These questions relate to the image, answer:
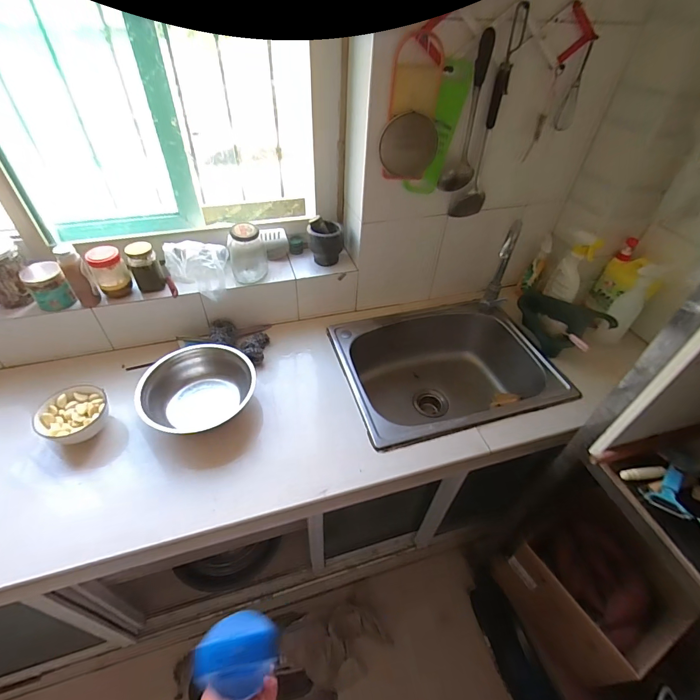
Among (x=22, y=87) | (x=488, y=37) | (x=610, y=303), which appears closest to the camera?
(x=488, y=37)

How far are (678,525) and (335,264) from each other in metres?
0.941

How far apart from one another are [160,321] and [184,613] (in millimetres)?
944

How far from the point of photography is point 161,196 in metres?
1.116

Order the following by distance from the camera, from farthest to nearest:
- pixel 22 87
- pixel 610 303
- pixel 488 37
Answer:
1. pixel 610 303
2. pixel 22 87
3. pixel 488 37

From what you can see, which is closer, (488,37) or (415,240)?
(488,37)

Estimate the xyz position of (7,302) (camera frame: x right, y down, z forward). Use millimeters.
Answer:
(-823, -115, 905)

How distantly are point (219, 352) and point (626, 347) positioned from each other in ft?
3.990

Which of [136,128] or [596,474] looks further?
[136,128]

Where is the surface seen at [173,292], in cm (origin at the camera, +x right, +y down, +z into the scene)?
(-45.8, -14.9, 97.8)

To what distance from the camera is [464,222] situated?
107.7 cm

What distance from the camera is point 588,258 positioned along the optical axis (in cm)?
106.8

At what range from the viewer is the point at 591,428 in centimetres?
74.5

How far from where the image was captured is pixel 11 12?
2.801ft

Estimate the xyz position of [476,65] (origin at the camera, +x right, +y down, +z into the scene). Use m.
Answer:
(0.263, -0.592, 0.781)

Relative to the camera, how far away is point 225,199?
1.248m

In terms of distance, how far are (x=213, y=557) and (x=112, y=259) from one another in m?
0.922

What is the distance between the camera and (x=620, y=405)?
687 mm

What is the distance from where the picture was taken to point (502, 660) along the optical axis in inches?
46.53

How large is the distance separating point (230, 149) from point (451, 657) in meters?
2.037

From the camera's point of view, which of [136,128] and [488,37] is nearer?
[488,37]

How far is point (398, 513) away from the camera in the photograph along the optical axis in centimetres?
130.2

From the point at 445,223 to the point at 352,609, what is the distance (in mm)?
1241
